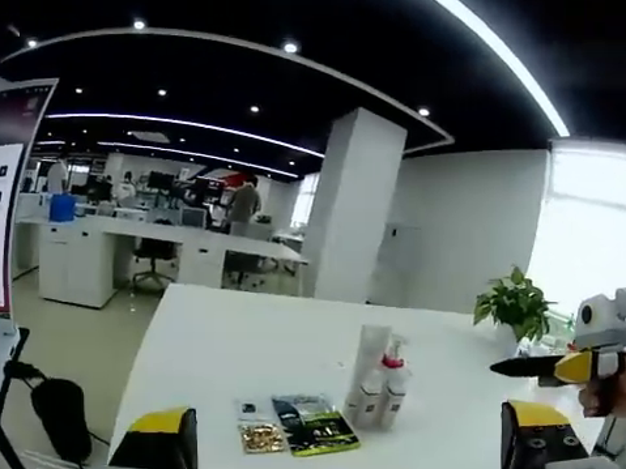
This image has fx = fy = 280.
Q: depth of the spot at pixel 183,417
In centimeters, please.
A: Roughly 8.2 centimeters.
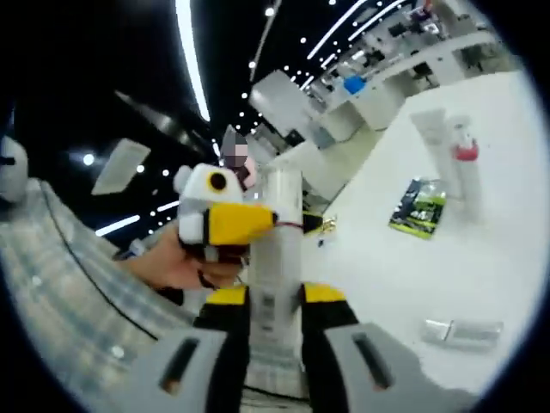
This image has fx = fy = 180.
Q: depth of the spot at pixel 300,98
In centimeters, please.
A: Roughly 404.2 centimeters.
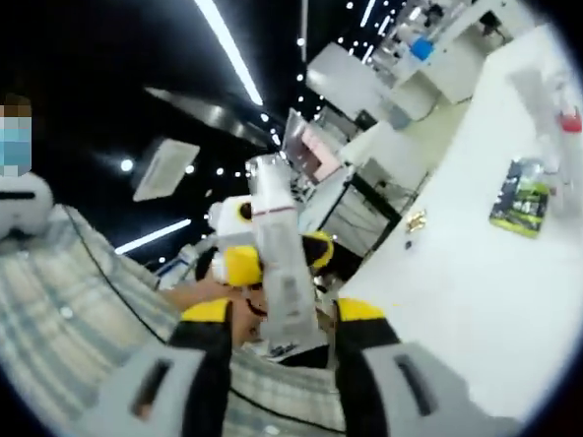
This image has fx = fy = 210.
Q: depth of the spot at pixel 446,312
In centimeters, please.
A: Roughly 21.2 centimeters.
